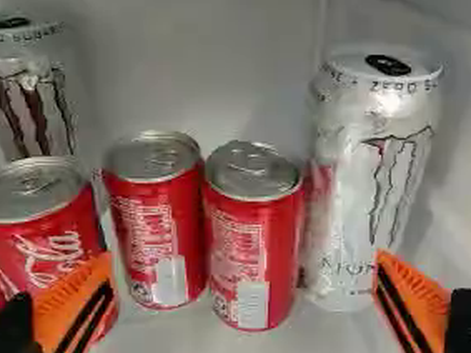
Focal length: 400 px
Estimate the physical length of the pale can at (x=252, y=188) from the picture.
4.4 inches.
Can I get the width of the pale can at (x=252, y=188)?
2.0 inches.
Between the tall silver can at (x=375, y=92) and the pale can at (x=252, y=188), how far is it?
2.9 inches.
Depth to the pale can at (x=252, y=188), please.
7.8 inches.
